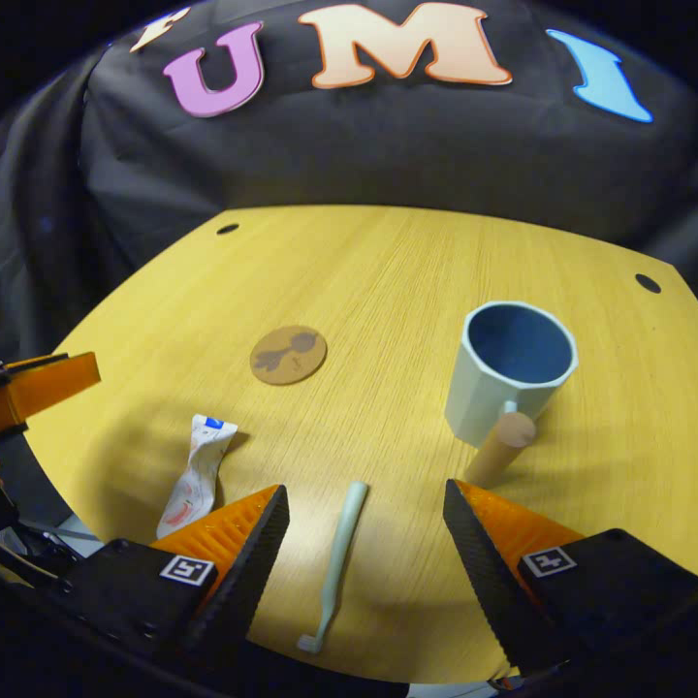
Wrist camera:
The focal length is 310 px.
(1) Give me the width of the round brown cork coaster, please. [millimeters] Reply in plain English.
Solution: About 83 mm.
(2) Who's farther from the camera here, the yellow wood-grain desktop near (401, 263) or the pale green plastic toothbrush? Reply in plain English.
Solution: The yellow wood-grain desktop, I'd say.
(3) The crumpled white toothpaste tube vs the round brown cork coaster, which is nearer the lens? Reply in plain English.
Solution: Should be the crumpled white toothpaste tube.
